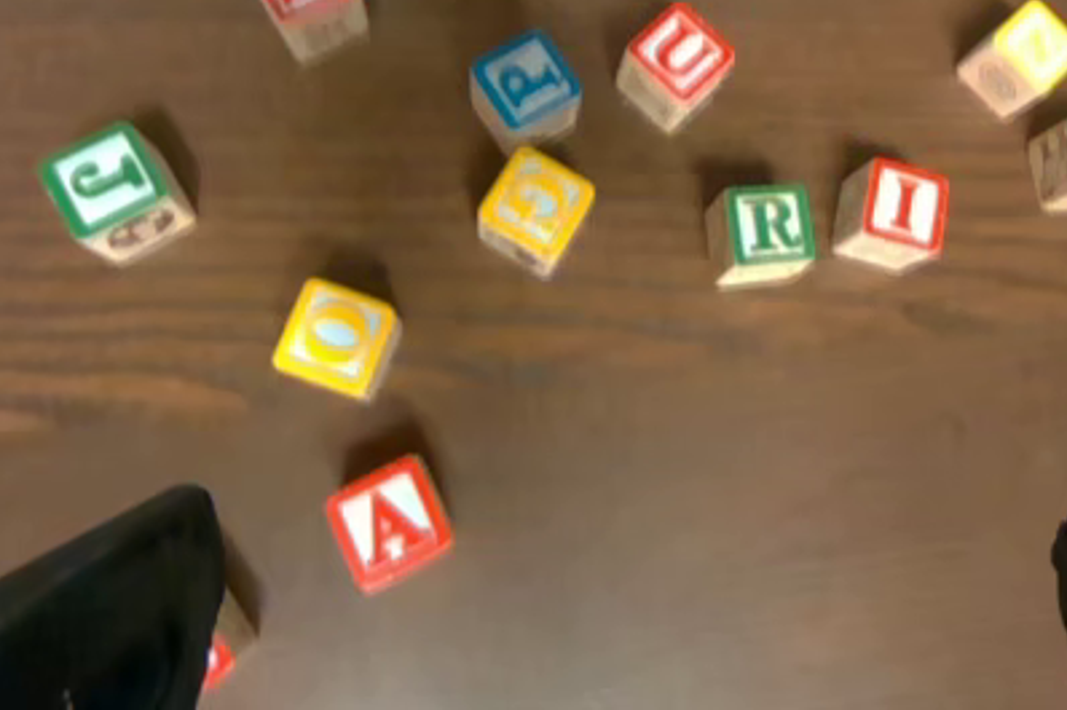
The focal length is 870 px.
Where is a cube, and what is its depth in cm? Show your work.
Pixel: (534, 210)
Edges: (507, 255), (560, 168)
Apparent size = sqrt((560 - 507)**2 + (255 - 168)**2) = 102 px
Physical size ~ 3.5 cm
Depth = focal length * physical size / apparent size = 870 * 3.5 / 102 = 29.9 cm
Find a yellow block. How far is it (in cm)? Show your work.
Pixel: (1036, 41)
Edges: (1011, 18), (1066, 73)
Apparent size = sqrt((1066 - 1011)**2 + (73 - 18)**2) = 78 px
Physical size ~ 3.0 cm
Depth = focal length * physical size / apparent size = 870 * 3.0 / 78 = 33.5 cm
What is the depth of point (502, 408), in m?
0.30
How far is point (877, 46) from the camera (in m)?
0.36
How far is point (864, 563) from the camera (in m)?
0.31
